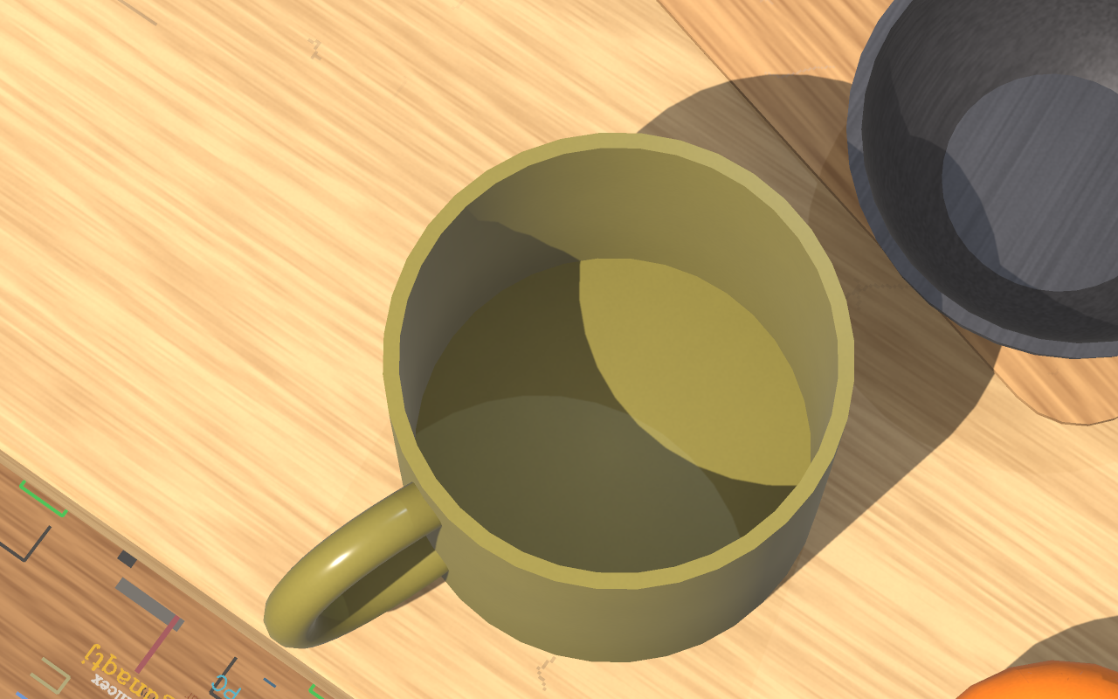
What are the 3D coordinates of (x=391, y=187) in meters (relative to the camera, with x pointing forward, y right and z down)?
(0.746, -0.035, -0.034)

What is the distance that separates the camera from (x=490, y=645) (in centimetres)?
72.1

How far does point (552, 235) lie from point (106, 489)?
10.6 centimetres

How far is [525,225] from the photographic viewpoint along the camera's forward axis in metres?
0.701

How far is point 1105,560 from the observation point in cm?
72.5

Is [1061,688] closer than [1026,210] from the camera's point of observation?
Yes

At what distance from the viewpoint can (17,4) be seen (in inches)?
29.76

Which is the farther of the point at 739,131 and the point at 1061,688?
the point at 739,131

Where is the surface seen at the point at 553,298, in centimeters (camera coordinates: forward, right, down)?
(73.5, -0.1, -1.0)

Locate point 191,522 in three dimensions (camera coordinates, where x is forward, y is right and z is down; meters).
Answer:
(0.727, -0.075, 0.035)

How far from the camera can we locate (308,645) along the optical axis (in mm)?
685

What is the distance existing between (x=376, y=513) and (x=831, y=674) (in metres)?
0.113

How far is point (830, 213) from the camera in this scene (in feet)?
2.441

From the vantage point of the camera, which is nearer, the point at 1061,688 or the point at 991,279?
the point at 1061,688

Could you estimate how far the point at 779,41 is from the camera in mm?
752

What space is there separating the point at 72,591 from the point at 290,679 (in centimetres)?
10.9

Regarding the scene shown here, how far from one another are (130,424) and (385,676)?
0.244 feet

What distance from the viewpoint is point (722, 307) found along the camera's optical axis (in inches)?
28.92

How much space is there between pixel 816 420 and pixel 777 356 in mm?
25

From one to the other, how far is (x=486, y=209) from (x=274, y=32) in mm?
100

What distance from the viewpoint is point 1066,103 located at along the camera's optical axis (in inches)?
29.29
